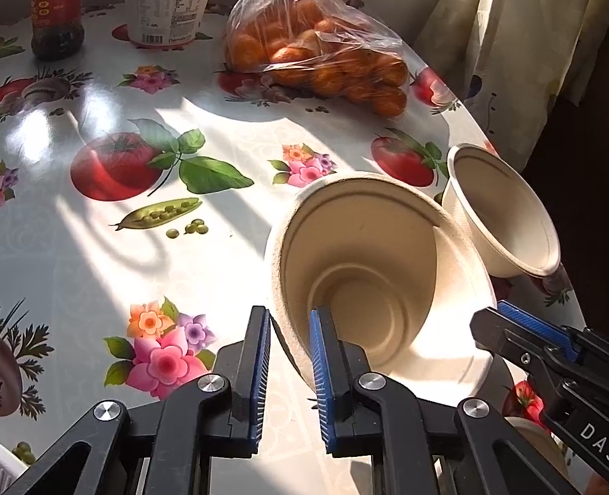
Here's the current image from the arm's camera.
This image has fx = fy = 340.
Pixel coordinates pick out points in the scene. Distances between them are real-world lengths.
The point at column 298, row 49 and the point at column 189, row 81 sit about 112 mm from each other.
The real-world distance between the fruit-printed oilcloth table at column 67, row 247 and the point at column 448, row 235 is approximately 227 mm.
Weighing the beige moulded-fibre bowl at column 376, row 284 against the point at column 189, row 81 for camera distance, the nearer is the beige moulded-fibre bowl at column 376, row 284.
